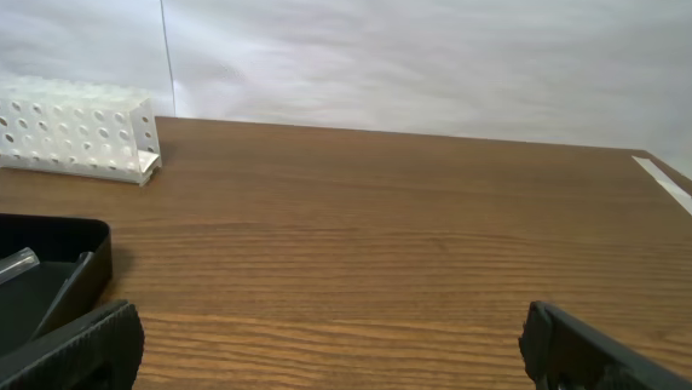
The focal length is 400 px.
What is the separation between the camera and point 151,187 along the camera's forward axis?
44.3 cm

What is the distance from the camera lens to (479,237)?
1.410 ft

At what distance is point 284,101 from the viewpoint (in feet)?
2.000

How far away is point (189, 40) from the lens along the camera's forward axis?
1.820 feet

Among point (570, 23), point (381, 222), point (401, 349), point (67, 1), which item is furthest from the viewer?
point (570, 23)

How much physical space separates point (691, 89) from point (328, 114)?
1.867 feet

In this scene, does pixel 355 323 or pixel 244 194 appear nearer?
pixel 355 323

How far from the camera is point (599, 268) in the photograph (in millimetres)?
407

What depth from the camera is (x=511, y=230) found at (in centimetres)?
44.8

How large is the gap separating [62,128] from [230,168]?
184 mm

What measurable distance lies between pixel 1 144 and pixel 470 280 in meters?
0.525

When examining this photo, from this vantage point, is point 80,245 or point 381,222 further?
point 381,222

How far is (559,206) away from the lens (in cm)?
50.6

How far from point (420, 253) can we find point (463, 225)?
8.0 centimetres

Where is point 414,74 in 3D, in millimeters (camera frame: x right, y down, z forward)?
(102, -180, 602)

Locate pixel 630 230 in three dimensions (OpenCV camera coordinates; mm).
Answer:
(335, 42, 475)

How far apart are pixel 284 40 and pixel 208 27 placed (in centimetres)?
10.6

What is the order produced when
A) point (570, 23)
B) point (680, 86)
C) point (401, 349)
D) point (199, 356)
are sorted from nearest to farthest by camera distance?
point (199, 356) → point (401, 349) → point (570, 23) → point (680, 86)

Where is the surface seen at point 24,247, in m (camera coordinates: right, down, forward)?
(-0.267, 0.044, 0.316)

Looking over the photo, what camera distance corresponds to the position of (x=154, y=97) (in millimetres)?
593

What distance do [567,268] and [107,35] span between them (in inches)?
25.47

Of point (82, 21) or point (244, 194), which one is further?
point (82, 21)

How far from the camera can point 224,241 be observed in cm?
37.8
